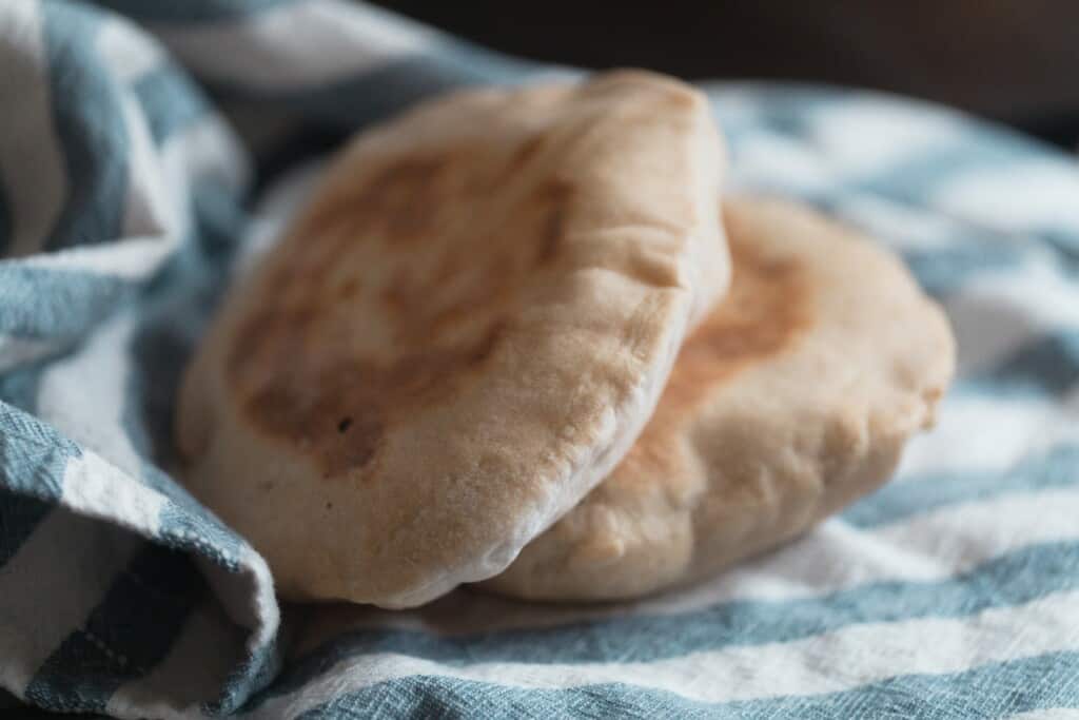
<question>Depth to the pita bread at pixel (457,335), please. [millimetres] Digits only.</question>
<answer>390</answer>
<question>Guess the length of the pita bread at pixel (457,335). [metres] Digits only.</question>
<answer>0.135</answer>
